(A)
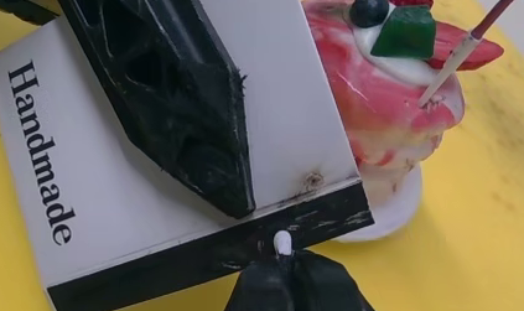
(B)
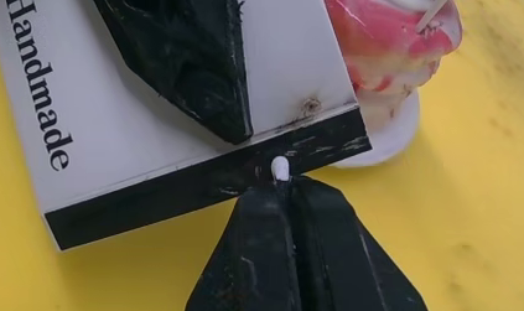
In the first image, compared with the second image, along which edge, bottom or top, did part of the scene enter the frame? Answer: Top.
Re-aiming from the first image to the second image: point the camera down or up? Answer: Down.
